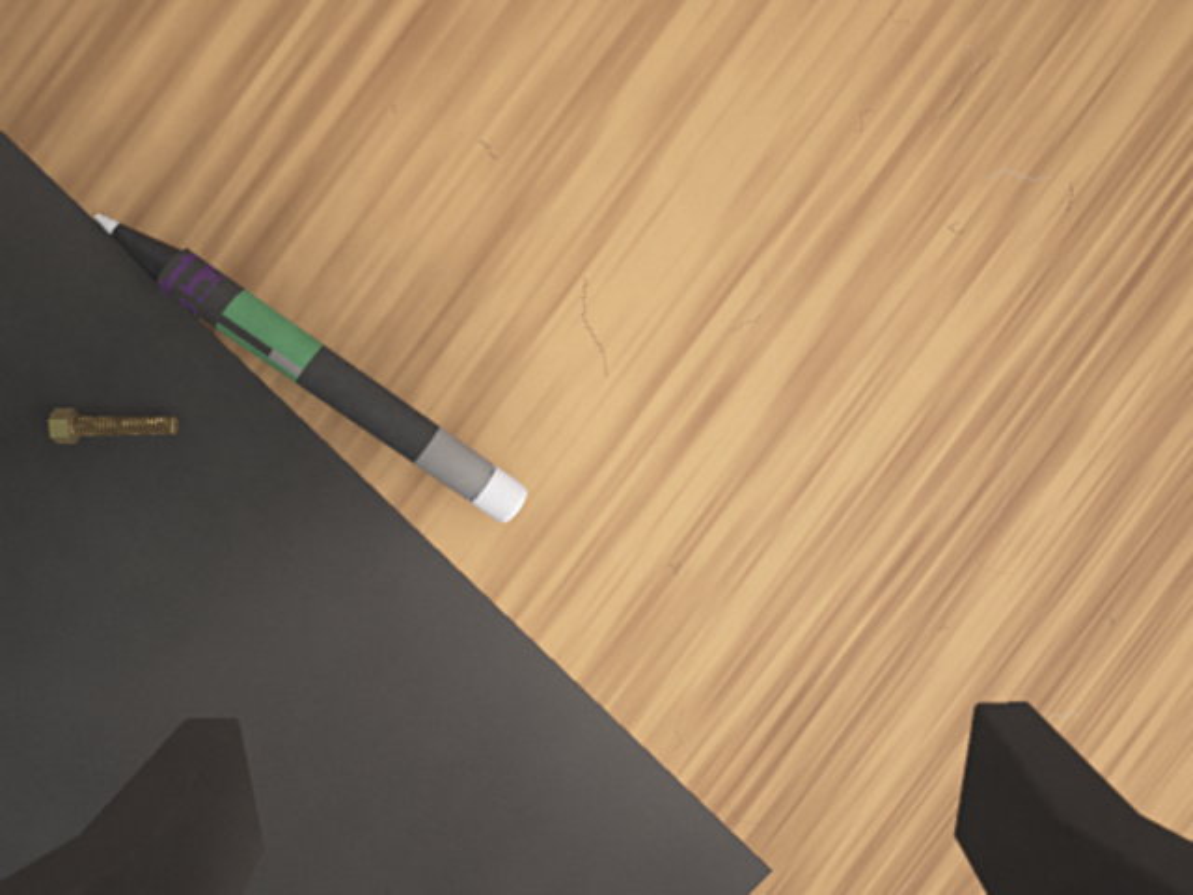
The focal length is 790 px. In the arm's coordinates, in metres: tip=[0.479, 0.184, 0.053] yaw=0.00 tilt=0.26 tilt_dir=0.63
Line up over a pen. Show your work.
Pen: pixel (321, 371)
Where the gripper would land: (521, 561)
Error right in the image ≈ -0.041 m
Error up in the image ≈ 0.048 m
Image right, in the arm's axes = (cos(yaw), sin(yaw)) = (cos(0.00), sin(0.00)) = (1.000, 0.000)
Image up, in the arm's axes = (-sin(yaw), cos(yaw)) = (0.000, 1.000)
Move = error right · image right + error up · image up = -0.041 · (1.000, 0.000) + 0.048 · (0.000, 1.000) = (-0.041, 0.048) m
Target = tip + move = (0.479, 0.184) + (-0.041, 0.048) = (0.438, 0.232) m
Length of the move = √((-0.041)² + 0.048²) = 0.063 m
Lined up before moving (within 0.02 m)? 0.063 ≥ 0.02, so no
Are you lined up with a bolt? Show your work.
Bolt: pixel (75, 426)
Where the gripper would land: (521, 561)
Error right in the image ≈ -0.089 m
Error up in the image ≈ 0.039 m
Image right, in the arm's axes = (cos(yaw), sin(yaw)) = (cos(0.00), sin(0.00)) = (1.000, 0.000)
Image up, in the arm's axes = (-sin(yaw), cos(yaw)) = (0.000, 1.000)
Move = error right · image right + error up · image up = -0.089 · (1.000, 0.000) + 0.039 · (0.000, 1.000) = (-0.089, 0.039) m
Target = tip + move = (0.479, 0.184) + (-0.089, 0.039) = (0.390, 0.223) m
Length of the move = √((-0.089)² + 0.039²) = 0.097 m
Lined up (within 0.02 m)? 0.097 ≥ 0.02, so no
